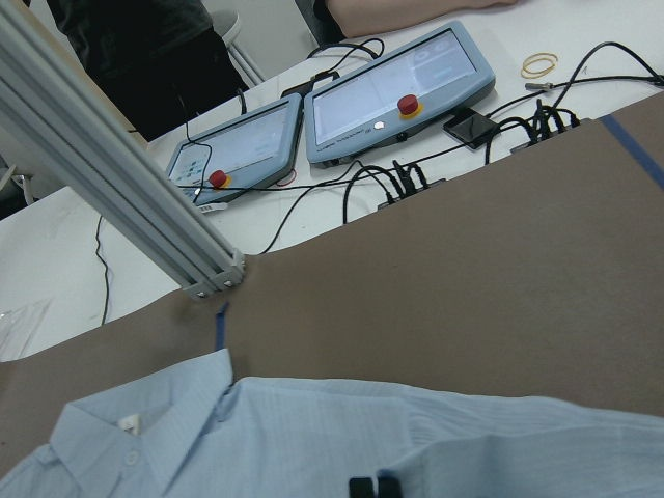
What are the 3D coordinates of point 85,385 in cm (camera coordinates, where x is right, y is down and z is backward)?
(-26.4, 14.7, -51.1)

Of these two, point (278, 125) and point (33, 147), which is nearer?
point (33, 147)

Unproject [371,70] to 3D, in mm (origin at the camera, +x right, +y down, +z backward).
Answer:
(67, -308, -832)

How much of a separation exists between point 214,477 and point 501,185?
341 millimetres

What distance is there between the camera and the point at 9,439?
50.8 centimetres

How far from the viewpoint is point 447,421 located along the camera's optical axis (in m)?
0.32

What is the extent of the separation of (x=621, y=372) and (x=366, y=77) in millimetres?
660

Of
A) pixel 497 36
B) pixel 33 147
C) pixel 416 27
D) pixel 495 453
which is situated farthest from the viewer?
pixel 416 27

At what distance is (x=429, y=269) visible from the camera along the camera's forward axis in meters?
0.41

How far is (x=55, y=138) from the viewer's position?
360 mm

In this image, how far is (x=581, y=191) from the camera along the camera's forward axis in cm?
38.8

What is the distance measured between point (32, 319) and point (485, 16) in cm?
97.4

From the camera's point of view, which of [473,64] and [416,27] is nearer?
[473,64]

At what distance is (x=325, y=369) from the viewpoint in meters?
0.39

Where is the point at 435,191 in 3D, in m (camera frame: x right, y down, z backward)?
(0.098, -0.054, -0.463)

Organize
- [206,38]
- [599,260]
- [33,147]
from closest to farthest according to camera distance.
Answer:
[599,260], [33,147], [206,38]

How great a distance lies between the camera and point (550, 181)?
408mm

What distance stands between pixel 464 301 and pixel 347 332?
0.326ft

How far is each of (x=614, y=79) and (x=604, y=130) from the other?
24.4 centimetres

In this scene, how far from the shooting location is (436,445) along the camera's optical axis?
8.66 inches

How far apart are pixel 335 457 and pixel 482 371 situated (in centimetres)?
11.8

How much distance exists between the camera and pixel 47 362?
571 mm

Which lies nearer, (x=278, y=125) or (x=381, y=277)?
(x=381, y=277)
